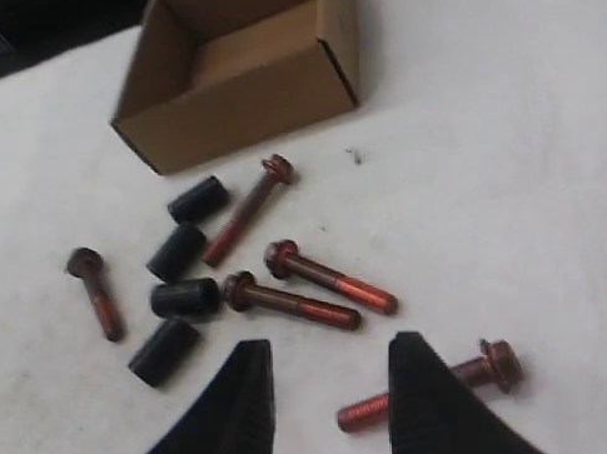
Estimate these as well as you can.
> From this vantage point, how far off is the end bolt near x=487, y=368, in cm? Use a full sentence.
The depth of the end bolt near x=487, y=368 is 22.8 cm.
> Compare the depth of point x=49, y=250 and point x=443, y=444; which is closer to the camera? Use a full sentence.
The nearer to the camera, of point x=49, y=250 and point x=443, y=444, is point x=443, y=444.
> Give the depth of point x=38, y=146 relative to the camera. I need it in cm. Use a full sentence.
From the lens, point x=38, y=146 is about 52.1 cm away.
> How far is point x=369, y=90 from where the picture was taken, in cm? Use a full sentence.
Measured from the camera, point x=369, y=90 is 37.1 cm away.
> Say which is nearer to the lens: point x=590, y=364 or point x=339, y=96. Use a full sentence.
Between point x=590, y=364 and point x=339, y=96, the one more in the foreground is point x=590, y=364.
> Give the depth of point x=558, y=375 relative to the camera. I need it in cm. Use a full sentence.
Point x=558, y=375 appears at a camera distance of 22.4 cm.
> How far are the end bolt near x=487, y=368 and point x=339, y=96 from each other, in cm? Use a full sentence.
Measured point to point, the end bolt near x=487, y=368 and point x=339, y=96 are 19.2 cm apart.
